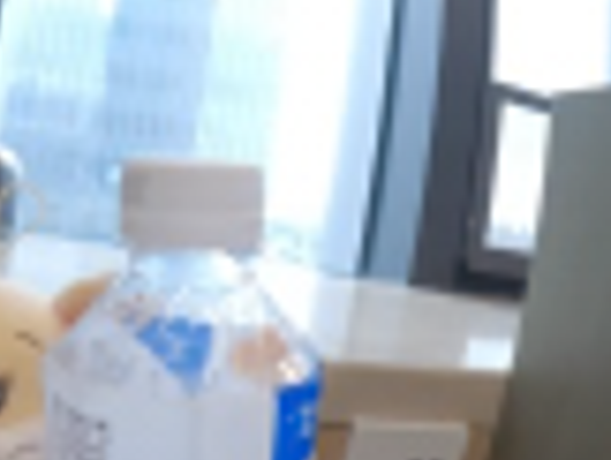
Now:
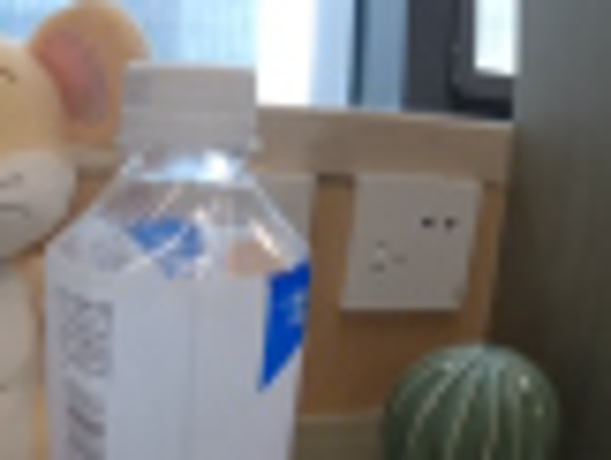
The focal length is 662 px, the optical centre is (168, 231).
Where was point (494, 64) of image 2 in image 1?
[505, 243]
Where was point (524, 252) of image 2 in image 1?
out of view
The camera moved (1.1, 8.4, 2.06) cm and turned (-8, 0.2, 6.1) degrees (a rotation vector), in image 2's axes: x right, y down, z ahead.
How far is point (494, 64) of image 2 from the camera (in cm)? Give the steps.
Same point in image 1: (505, 243)
Lens distortion: too large to triangulate
Estimated depth ≈ 97.3 cm
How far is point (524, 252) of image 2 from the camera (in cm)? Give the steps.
Same point in image 1: out of view, so can't triangulate
Estimated depth ≈ 38.8 cm
